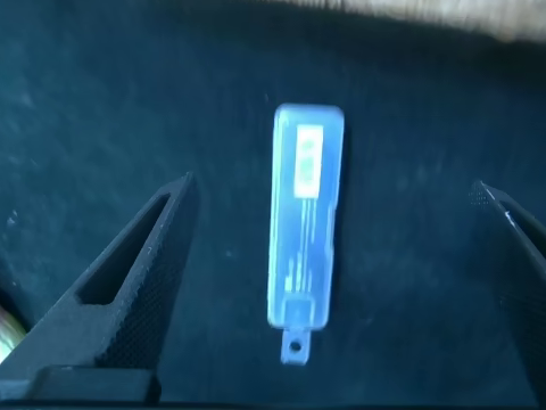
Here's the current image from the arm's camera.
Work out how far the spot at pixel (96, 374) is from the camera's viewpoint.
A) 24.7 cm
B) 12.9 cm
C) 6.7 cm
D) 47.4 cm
C
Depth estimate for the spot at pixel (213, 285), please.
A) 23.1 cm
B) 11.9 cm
A
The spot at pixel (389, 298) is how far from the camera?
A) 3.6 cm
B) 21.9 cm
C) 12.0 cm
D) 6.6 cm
B
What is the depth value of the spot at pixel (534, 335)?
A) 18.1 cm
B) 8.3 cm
B
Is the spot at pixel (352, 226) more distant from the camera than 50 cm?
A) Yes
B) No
B
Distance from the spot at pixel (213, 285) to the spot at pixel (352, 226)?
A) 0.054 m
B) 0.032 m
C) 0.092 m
C
